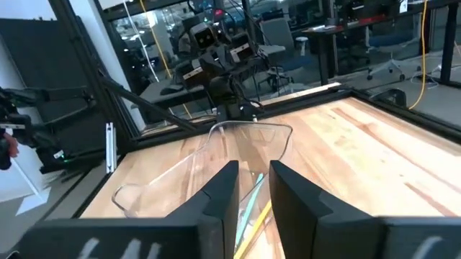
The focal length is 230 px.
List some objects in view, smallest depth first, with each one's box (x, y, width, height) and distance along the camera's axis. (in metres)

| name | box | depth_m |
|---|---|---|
| teal stick | [236, 173, 28, 72] | 0.346 |
| yellow stick | [233, 201, 39, 58] | 0.358 |
| clear plastic container | [112, 121, 180, 124] | 0.583 |
| black desk | [303, 0, 158, 88] | 2.401 |
| gray office chair | [366, 14, 55, 67] | 3.346 |
| gray office chair | [259, 18, 52, 73] | 3.423 |

